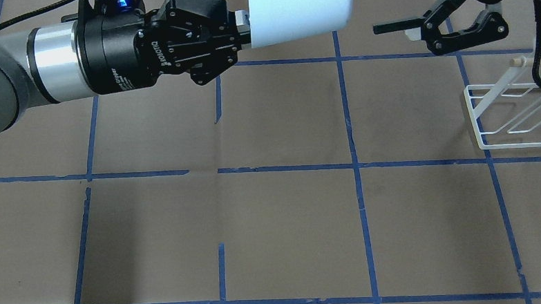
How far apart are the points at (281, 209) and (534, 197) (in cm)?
43.4
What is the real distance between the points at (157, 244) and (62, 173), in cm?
23.3
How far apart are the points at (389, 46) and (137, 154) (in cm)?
55.2
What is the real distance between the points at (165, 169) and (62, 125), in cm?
23.0
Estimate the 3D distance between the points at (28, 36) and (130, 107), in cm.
48.9
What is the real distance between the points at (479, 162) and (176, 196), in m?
0.547
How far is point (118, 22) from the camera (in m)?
0.443
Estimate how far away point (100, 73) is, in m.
0.451
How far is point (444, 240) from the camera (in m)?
0.807
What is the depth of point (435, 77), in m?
0.943
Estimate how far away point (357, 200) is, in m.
0.847
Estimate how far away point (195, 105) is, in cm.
94.7
